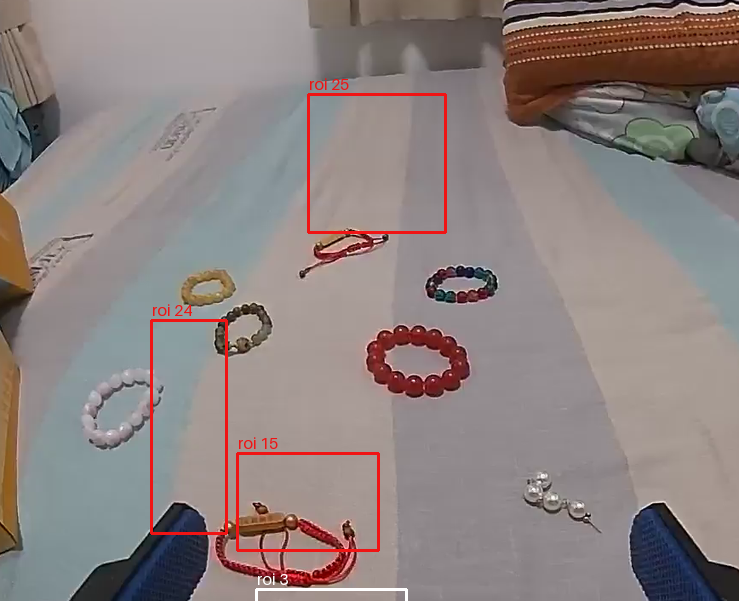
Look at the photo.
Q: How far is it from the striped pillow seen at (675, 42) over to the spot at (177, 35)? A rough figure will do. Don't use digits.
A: one hundred eighteen centimetres
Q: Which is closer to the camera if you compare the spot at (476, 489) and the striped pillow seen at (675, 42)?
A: the spot at (476, 489)
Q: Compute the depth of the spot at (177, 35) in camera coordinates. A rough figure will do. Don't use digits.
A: one hundred twenty-three centimetres
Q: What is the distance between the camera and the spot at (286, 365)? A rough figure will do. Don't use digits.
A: forty-one centimetres
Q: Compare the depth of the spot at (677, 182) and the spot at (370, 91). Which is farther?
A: the spot at (370, 91)
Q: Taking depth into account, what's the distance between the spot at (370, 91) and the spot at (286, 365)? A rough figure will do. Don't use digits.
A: ninety-two centimetres
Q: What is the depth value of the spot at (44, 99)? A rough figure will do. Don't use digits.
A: one hundred twenty-two centimetres
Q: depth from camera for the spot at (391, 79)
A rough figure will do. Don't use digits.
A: one hundred twenty-one centimetres
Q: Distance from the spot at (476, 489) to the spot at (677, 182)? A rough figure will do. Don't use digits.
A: sixty-four centimetres
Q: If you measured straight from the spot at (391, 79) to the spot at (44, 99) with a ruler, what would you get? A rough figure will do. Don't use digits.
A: ninety-nine centimetres
